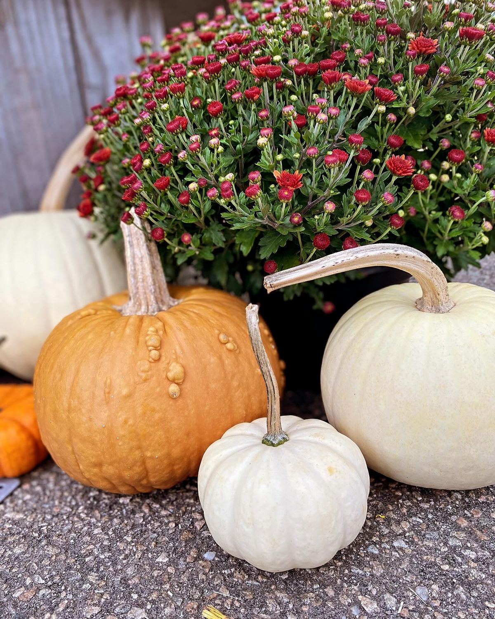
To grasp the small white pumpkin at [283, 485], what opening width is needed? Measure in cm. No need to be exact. approximately 10cm
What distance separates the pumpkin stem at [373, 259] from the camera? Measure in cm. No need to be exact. approximately 53cm
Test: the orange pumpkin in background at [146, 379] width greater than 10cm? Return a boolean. true
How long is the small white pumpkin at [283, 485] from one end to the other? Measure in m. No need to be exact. approximately 0.16m
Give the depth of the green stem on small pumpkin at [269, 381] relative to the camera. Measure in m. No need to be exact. approximately 0.53m
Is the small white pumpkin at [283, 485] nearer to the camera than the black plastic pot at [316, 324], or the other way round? the small white pumpkin
